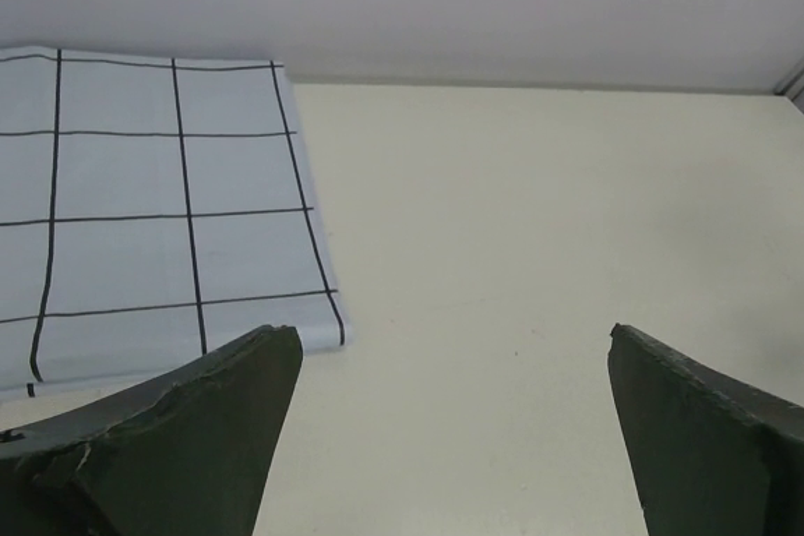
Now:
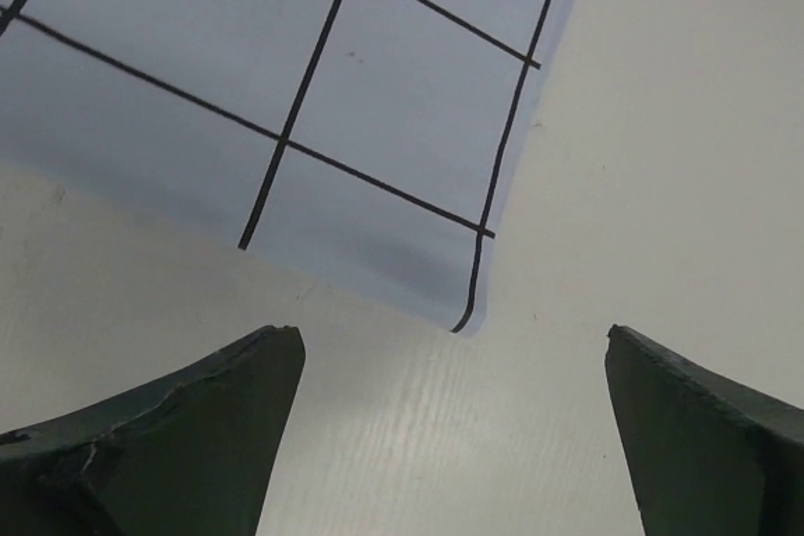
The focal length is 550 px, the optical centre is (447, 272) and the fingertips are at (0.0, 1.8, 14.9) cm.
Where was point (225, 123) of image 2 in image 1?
[164, 310]
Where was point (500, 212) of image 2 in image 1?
[334, 279]
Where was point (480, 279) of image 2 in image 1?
[341, 313]
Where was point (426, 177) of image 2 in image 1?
[284, 283]
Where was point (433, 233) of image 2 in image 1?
[303, 304]
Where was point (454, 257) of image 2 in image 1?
[321, 310]
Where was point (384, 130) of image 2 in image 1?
[249, 274]
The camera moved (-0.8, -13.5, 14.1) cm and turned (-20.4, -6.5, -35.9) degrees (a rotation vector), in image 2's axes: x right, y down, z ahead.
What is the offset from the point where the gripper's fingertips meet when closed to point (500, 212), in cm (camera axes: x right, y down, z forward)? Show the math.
Match in image 1: (334, 279)
Lens distortion: small
Corrected for the turn = (334, 279) rotated by (20.4, 6.5, 35.9) degrees = (469, 35)
Disparity in y = 35 − 212 = -177 px
Pixels from centre = 35 − 272 = -237 px
Depth = (focal length × move down − pixels from centre × move ahead) / disparity = (550 × (-13.5) − (-237) × 14.1) / (-177) = (-7425 − (-3341.7)) / (-177) = -4083.3 / (-177) = 23.1 cm
Right of the camera = (x − centre x) × depth / focal length = (500 − 447) × 23.1 / 550 = 2.2 cm
Down from the camera = (y − centre y) × depth / focal length = (212 − 272) × 23.1 / 550 = -2.5 cm
From the fingertips = (right, down, depth) − fingertips = (2.2, -2.5, 23.1) − (0.0, 1.8, 14.9) = (2.2, -4.3, 8.2) cm
Between the fingers? no
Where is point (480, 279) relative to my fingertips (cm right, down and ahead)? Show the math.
Match in image 1: (341, 313)
Lens distortion: small
Corrected for the turn = (341, 313) rotated by (20.4, 6.5, 35.9) degrees = (455, 72)
Disparity in y = 72 − 279 = -207 px
Pixels from centre = 72 − 272 = -200 px
Depth = (focal length × move down − pixels from centre × move ahead) / disparity = (550 × (-13.5) − (-200) × 14.1) / (-207) = (-7425 − (-2820)) / (-207) = -4605 / (-207) = 22.2 cm
Right of the camera = (x − centre x) × depth / focal length = (480 − 447) × 22.2 / 550 = 1.3 cm
Down from the camera = (y − centre y) × depth / focal length = (279 − 272) × 22.2 / 550 = 0.3 cm
From the fingertips = (right, down, depth) − fingertips = (1.3, 0.3, 22.2) − (0.0, 1.8, 14.9) = (1.3, -1.5, 7.3) cm
Between the fingers? no
